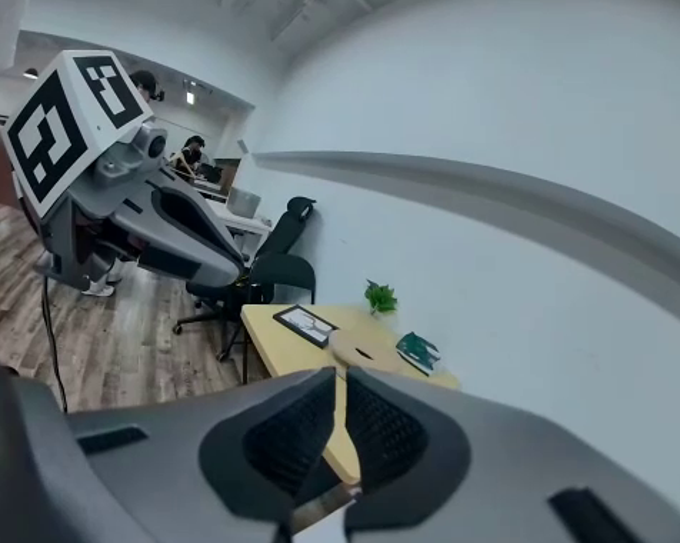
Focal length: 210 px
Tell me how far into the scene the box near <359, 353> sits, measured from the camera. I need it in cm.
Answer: roughly 61.3 cm
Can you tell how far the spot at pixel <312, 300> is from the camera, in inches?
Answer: roughly 57.3 in
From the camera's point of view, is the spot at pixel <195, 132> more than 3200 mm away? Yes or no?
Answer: yes
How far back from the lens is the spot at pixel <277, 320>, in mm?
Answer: roughly 737 mm
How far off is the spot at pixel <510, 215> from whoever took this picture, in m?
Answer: roughly 0.697 m
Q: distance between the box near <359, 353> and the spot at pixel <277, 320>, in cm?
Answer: roughly 30.8 cm
